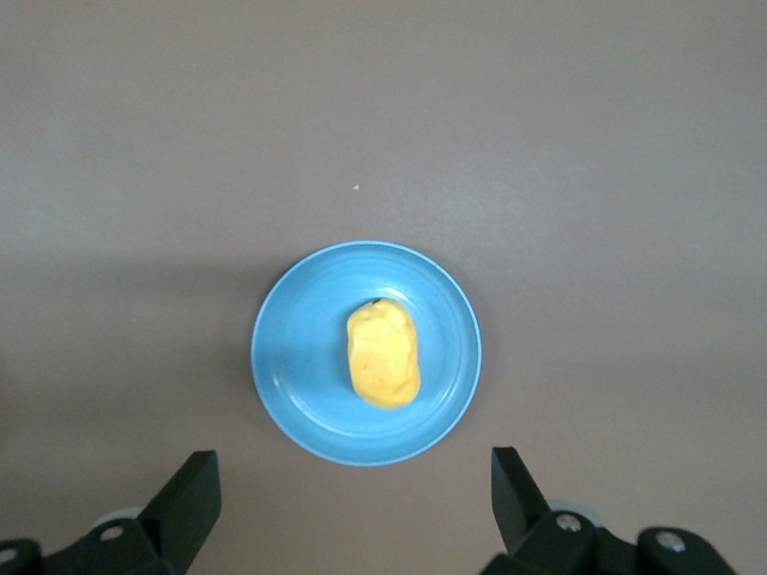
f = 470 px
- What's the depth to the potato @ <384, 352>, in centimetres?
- Approximately 36.8 cm.
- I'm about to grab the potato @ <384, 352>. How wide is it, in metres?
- Approximately 0.057 m.
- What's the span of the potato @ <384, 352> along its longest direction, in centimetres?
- Approximately 8.8 cm.
